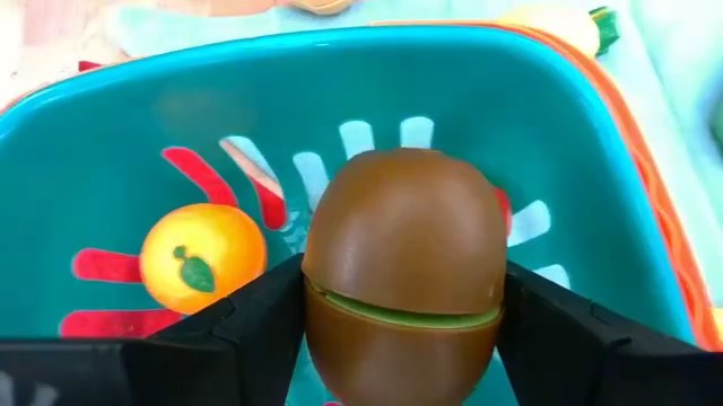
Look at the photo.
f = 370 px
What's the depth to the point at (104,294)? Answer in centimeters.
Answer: 16.6 cm
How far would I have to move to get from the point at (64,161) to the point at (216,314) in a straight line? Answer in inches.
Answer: 4.7 in
